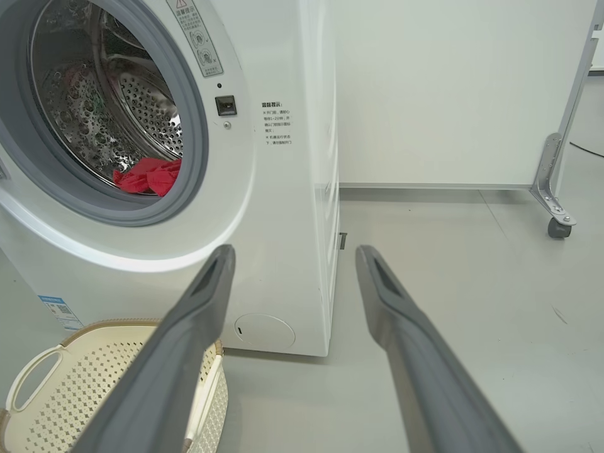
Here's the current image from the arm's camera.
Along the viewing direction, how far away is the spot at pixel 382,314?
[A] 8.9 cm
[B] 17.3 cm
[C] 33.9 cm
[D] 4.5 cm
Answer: A
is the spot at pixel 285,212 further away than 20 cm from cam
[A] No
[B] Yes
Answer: B
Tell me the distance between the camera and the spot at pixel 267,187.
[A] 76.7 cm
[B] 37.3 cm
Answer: B
